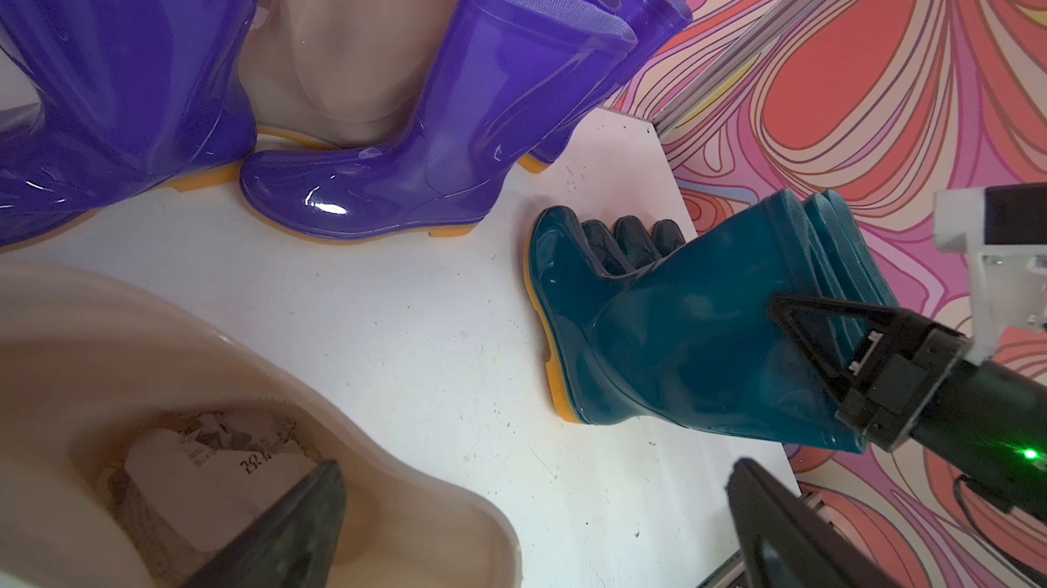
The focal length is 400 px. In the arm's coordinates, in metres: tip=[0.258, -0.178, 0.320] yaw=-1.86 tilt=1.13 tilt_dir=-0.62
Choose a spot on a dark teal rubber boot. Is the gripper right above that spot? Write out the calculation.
Dark teal rubber boot: pixel (675, 338)
Going straight down, the gripper lands at: (447, 494)
Error right in the picture ≈ 0.238 m
Error up in the picture ≈ 0.125 m
Picture right, in the arm's axes = (cos(yaw), sin(yaw)) = (cos(-1.86), sin(-1.86)) = (-0.285, -0.958)
Picture up, in the arm's axes = (-sin(yaw), cos(yaw)) = (0.958, -0.285)
Move = error right × picture right + error up × picture up = 0.238 × (-0.285, -0.958) + 0.125 × (0.958, -0.285) = (0.052, -0.264) m
Goal = tip + move = (0.258, -0.178) + (0.052, -0.264) = (0.310, -0.442) m
Length of the move = √(0.052² + (-0.264)²) = 0.269 m
Lined up (within 0.02 m)? 0.269 ≥ 0.02, so no
